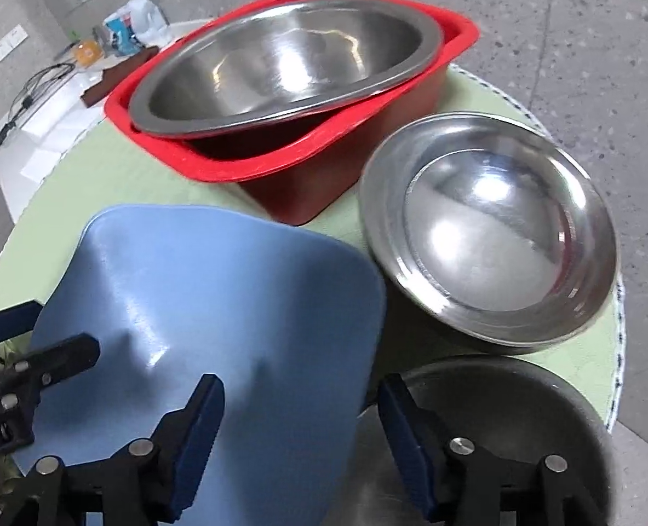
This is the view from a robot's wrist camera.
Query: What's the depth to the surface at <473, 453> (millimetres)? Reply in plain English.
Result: The distance between the camera and the surface at <473, 453> comes out to 64 millimetres.
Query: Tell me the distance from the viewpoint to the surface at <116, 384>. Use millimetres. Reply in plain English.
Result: As far as I can tell, the surface at <116, 384> is 169 millimetres from the camera.
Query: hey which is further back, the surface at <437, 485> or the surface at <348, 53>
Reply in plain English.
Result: Of the surface at <437, 485> and the surface at <348, 53>, the more distant from the viewpoint is the surface at <348, 53>.
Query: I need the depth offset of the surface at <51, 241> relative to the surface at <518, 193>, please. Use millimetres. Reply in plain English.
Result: Depth-wise, the surface at <51, 241> exceeds the surface at <518, 193> by 121 millimetres.
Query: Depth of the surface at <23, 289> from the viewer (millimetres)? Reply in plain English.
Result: The surface at <23, 289> is at a depth of 248 millimetres.
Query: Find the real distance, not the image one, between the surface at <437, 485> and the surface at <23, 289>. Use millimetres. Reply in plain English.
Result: The 3D distance between the surface at <437, 485> and the surface at <23, 289> comes to 388 millimetres.
